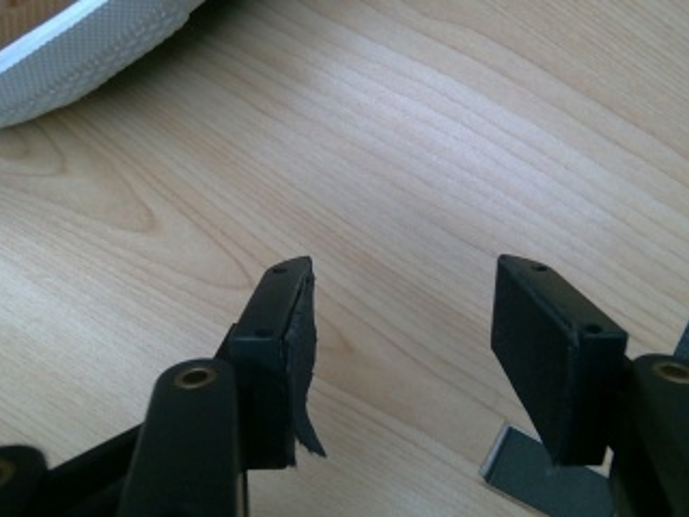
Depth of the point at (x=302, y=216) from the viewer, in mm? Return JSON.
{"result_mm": 166}
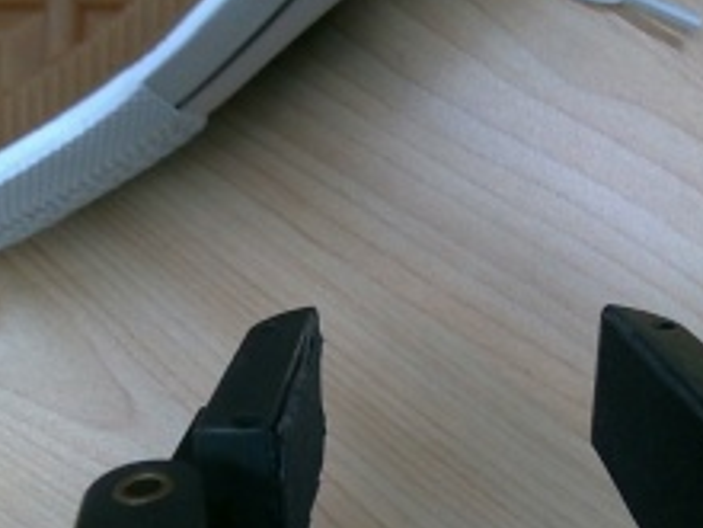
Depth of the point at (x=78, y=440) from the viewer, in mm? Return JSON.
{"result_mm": 152}
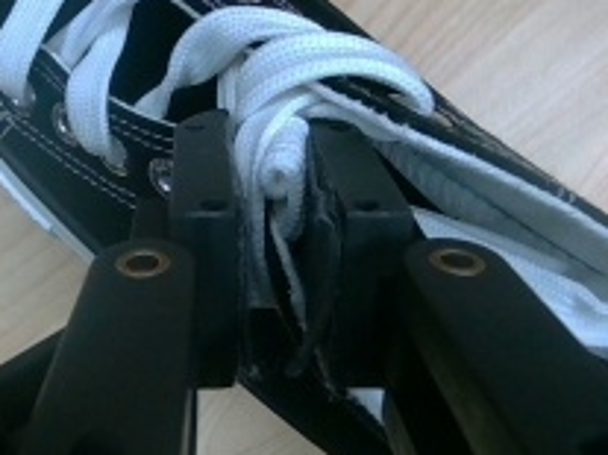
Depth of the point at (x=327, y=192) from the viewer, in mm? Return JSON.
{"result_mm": 94}
